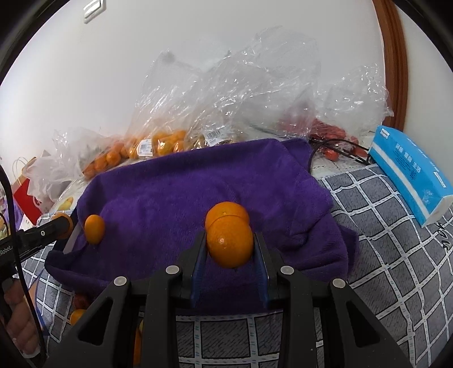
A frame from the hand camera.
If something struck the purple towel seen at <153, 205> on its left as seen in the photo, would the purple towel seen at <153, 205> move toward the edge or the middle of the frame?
the middle
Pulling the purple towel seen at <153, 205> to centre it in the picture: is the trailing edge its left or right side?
left
